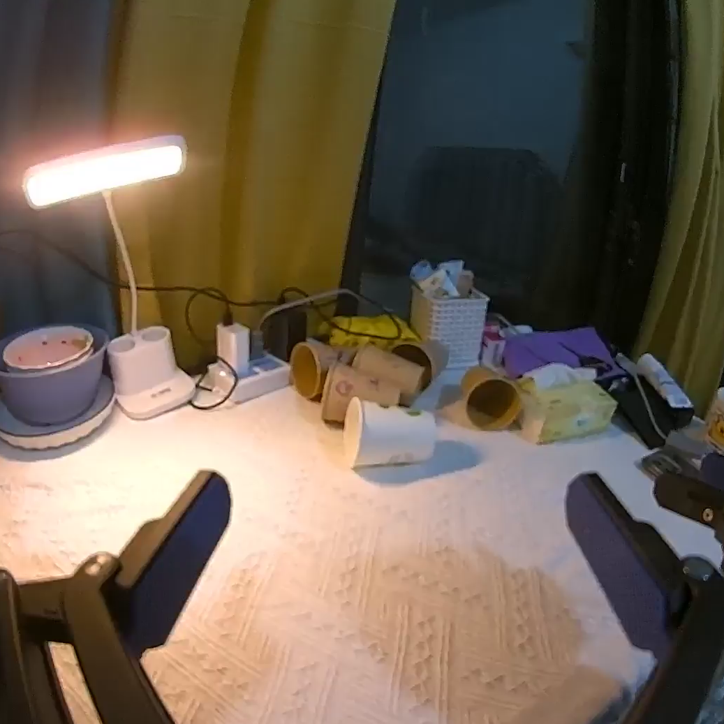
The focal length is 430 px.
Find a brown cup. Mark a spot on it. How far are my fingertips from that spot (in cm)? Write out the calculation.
Where the fingertips would meet: at (395, 473), depth ≈ 13.1 cm
Brown cup: at (493, 401), depth ≈ 54.0 cm
Forward = object depth - fingertip depth = 54.0 - 13.1 = 40.9 cm
Right of the fingertips ≈ 12.5 cm
Down from the fingertips ≈ 1.6 cm
Straight-line distance = sqrt(forward^2 + right^2 + down^2) = sqrt(40.9^2 + 12.5^2 + 1.6^2) = 42.8 cm
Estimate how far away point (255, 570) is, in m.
0.29
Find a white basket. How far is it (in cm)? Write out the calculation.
Pixel: (454, 322)
Opposite edges: (412, 325), (483, 329)
Apparent size = sqrt((483 - 412)^2 + (329 - 325)^2) = 71 px
True size ≈ 11.3 cm
Depth = focal length * true size / apparent size = 430 * 11.3 / 71 = 68.4 cm
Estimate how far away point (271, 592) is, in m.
0.27
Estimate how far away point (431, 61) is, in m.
0.75
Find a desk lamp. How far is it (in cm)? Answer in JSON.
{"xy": [151, 385], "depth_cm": 48.4}
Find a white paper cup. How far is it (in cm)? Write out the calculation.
Pixel: (380, 436)
Opposite edges: (390, 407), (390, 464)
Apparent size = 464 - 407 = 57 px
True size ≈ 5.8 cm
Depth = focal length * true size / apparent size = 430 * 5.8 / 57 = 43.8 cm
